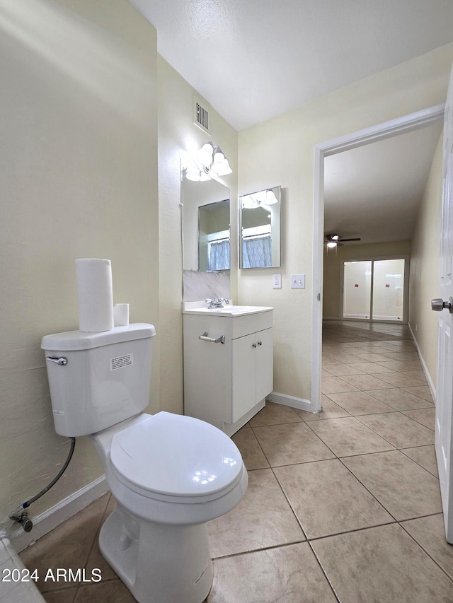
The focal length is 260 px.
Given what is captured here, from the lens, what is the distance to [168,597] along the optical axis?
0.72m

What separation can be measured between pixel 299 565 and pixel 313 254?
161cm

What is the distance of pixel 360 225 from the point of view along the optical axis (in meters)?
5.32

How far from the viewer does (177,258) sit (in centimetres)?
162

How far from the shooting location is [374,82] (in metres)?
1.60

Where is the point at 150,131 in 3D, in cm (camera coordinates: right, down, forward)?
(-40, -89, 135)

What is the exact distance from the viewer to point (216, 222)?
195 cm

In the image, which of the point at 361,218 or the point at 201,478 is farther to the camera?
the point at 361,218

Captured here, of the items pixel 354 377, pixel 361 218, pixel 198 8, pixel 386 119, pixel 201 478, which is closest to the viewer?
pixel 201 478

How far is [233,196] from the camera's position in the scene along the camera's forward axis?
7.06ft

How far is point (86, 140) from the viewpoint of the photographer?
1.08m

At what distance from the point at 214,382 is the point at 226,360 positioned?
173 mm

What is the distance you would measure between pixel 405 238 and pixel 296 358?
623cm

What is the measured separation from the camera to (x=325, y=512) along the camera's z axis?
107 centimetres

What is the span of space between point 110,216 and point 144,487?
1.05 metres

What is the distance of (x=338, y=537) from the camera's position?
3.13 ft

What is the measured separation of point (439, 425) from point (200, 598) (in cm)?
124

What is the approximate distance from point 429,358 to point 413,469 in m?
1.63

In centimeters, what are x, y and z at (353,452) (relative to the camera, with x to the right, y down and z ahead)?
(72, 85, 145)

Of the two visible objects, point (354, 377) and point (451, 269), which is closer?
point (451, 269)

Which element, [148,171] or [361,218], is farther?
[361,218]

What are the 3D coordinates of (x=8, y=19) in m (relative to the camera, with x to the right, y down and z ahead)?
(-0.71, -0.92, 0.84)

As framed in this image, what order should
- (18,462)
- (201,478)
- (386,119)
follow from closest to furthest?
(201,478)
(18,462)
(386,119)
